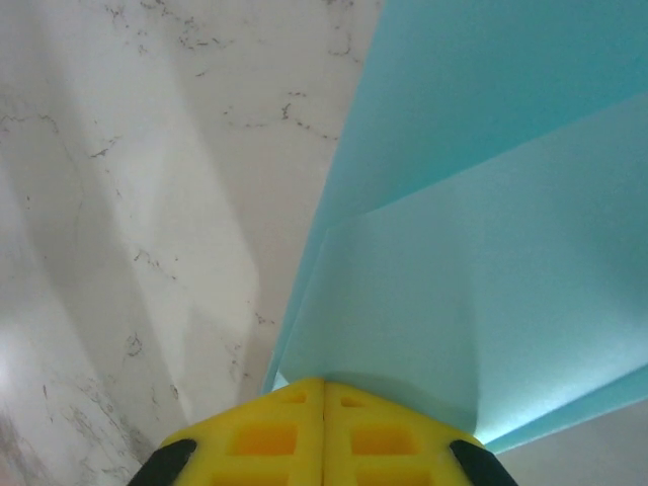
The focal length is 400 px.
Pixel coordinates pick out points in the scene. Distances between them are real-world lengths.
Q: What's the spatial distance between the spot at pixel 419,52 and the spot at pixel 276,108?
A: 0.034 m
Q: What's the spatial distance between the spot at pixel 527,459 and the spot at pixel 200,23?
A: 0.118 m
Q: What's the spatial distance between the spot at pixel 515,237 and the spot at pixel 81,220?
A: 0.157 m
